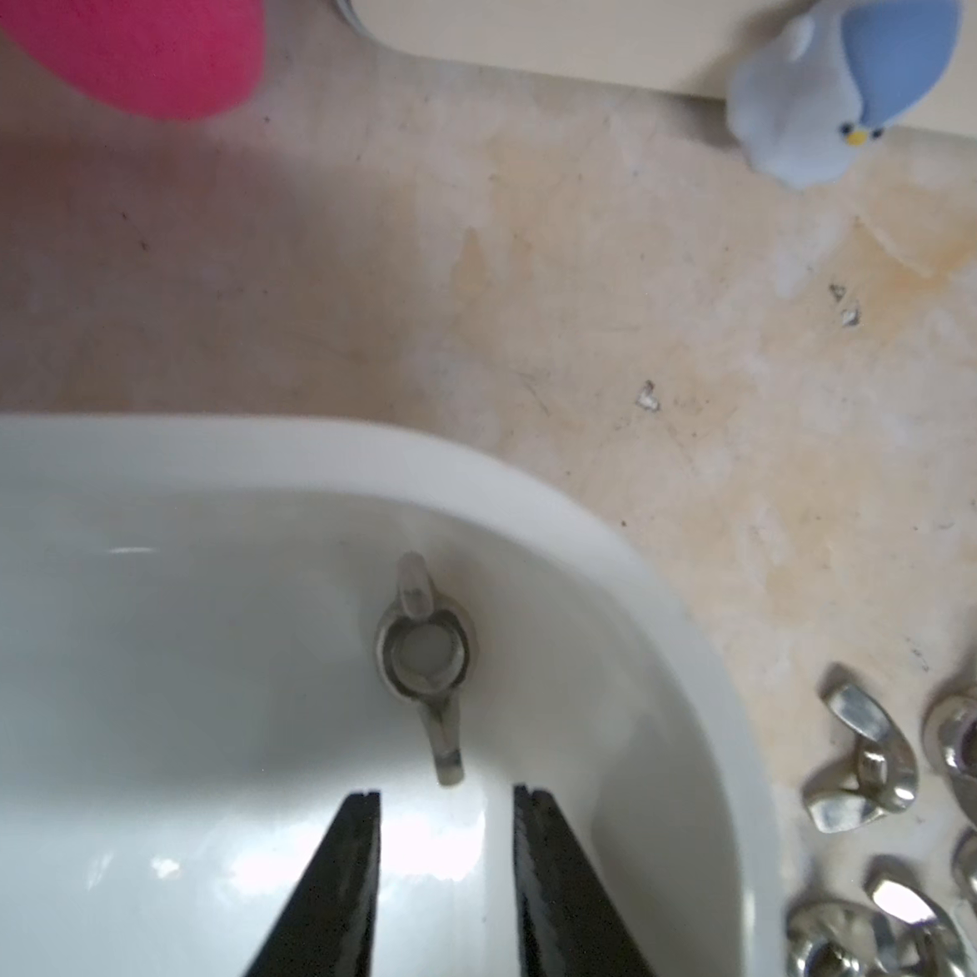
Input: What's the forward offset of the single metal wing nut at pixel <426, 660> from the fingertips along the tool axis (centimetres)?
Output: 2.4 centimetres
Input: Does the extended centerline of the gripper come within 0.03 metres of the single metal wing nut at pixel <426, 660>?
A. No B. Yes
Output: B
